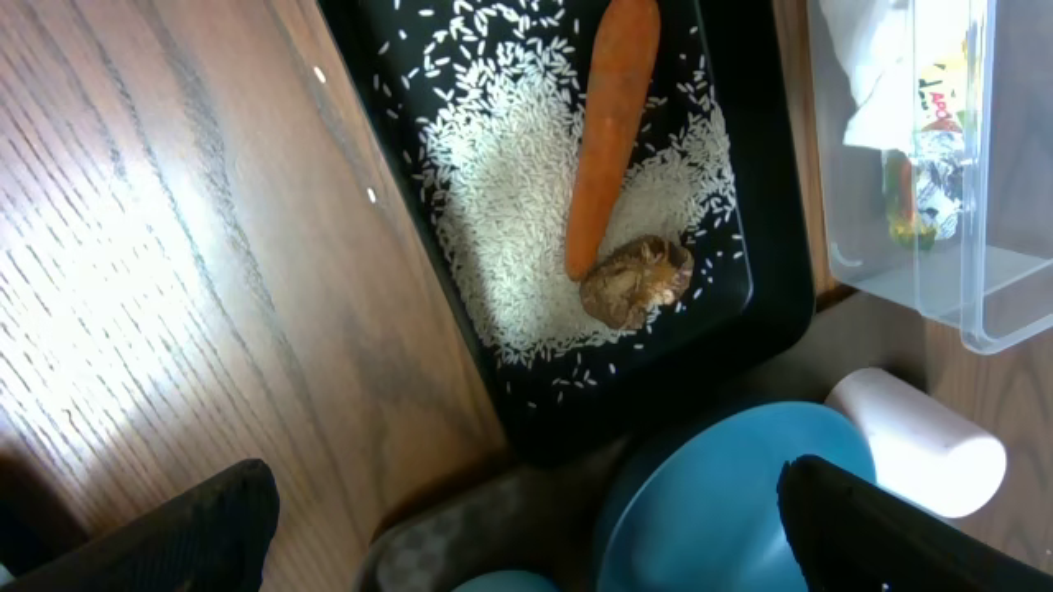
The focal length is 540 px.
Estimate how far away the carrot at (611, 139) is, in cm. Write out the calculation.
Actual span ≈ 2.3 cm
Edge pixels: (584, 133), (632, 145)
Span in the image = √((632 − 584)² + (145 − 133)²) = 49 px
Depth = focal length × actual span ÷ span in the image = 540 × 2.3 ÷ 49 = 25.3 cm
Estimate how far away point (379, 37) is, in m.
0.227
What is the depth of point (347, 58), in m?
0.219
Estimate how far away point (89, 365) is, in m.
0.232
